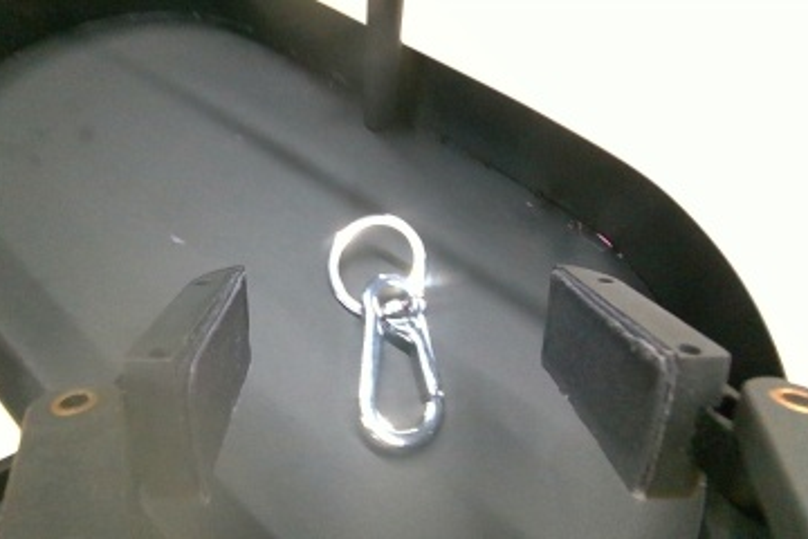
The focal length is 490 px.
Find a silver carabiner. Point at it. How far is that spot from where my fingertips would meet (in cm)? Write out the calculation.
Where the fingertips would meet: at (392, 297), depth ~ 11.2 cm
Silver carabiner: at (396, 320), depth ~ 14.4 cm
Forward = object depth - fingertip depth = 14.4 - 11.2 = 3.2 cm
Right of the fingertips ~ 0.4 cm
Down from the fingertips ~ 0.8 cm
Distance = sqrt(forward**2 + right**2 + down**2) = sqrt(3.2**2 + 0.4**2 + 0.8**2) = 3.3 cm
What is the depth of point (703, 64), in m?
0.209
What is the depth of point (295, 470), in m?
0.126
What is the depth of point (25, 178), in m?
0.177
